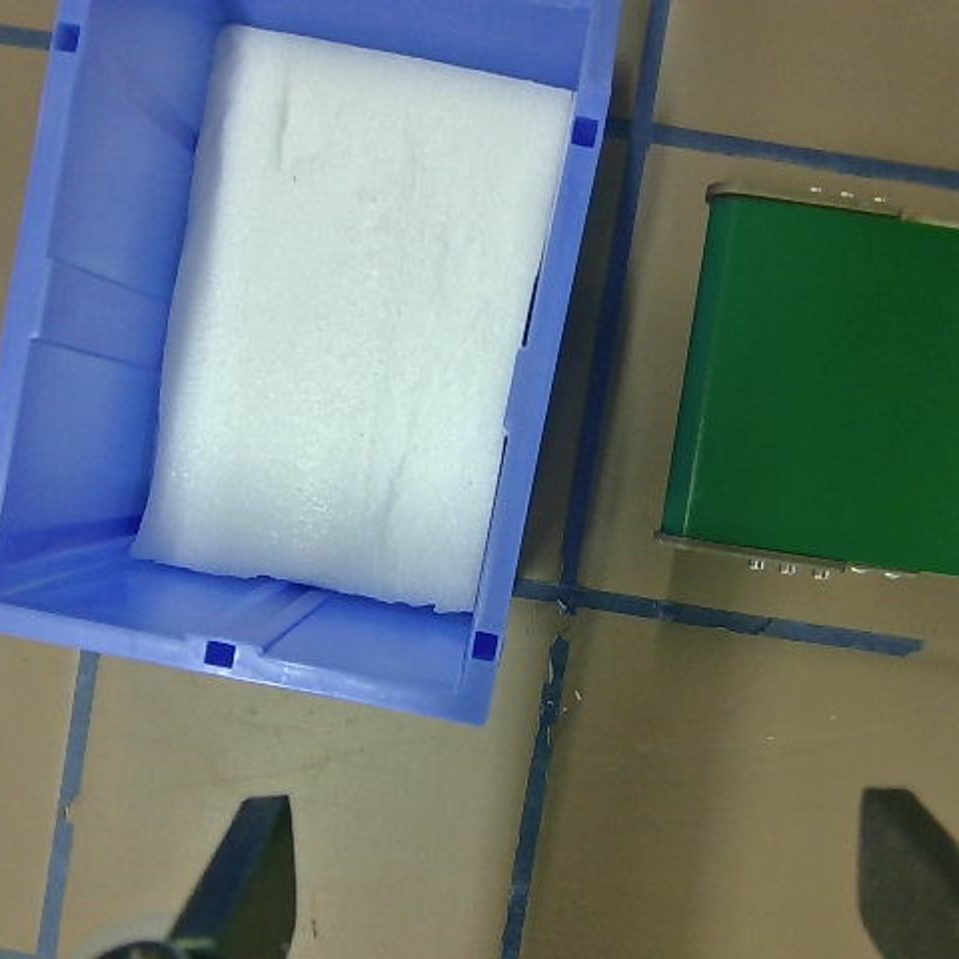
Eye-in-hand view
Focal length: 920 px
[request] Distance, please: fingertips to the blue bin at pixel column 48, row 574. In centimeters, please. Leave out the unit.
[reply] 29.3
